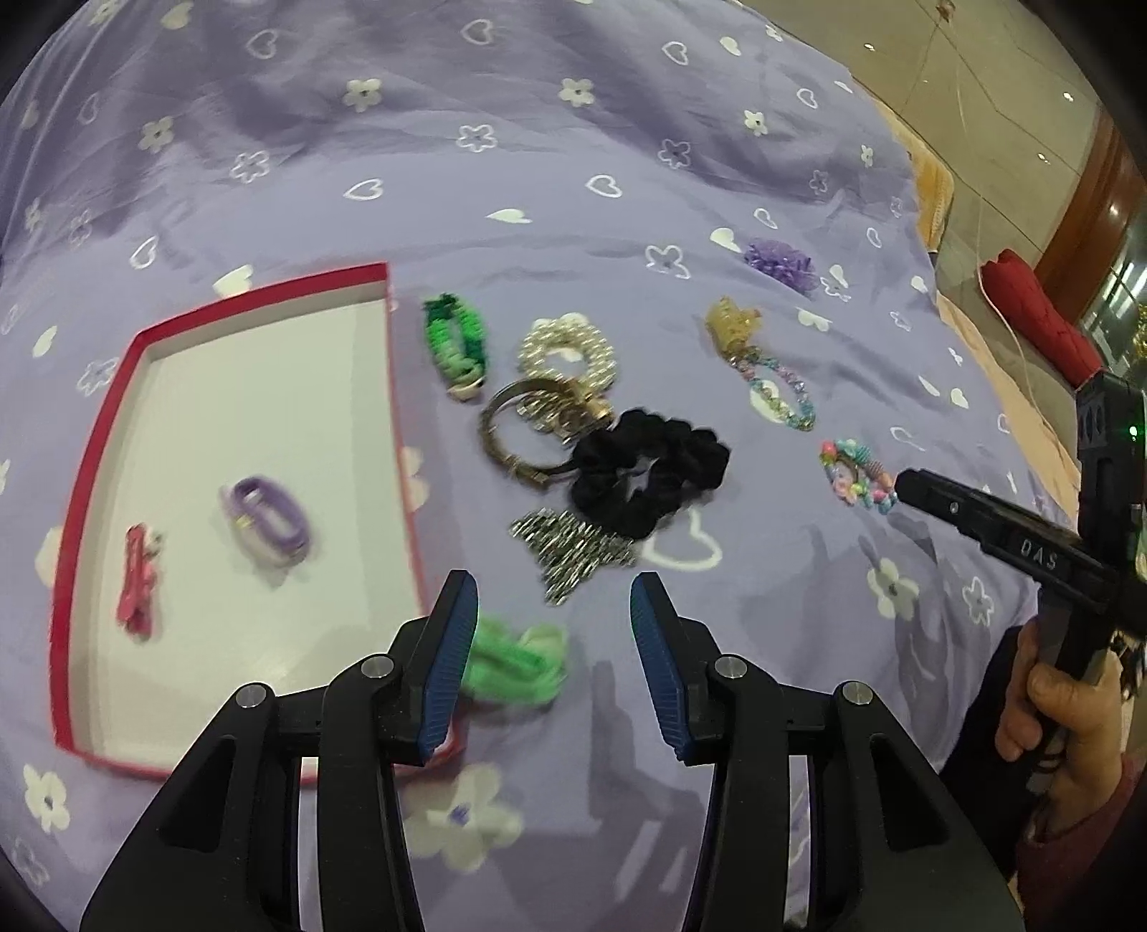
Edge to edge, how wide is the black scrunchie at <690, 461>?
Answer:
4.8 cm.
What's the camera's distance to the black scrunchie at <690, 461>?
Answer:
20.1 cm.
